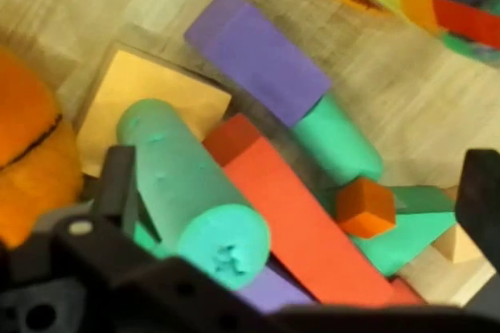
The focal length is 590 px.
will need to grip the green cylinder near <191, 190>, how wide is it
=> In reality, the green cylinder near <191, 190> is 3.6cm wide.
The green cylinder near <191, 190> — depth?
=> The depth of the green cylinder near <191, 190> is 23.5cm.
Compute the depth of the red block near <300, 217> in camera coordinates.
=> The red block near <300, 217> lies at roughly 32.3cm from the camera.
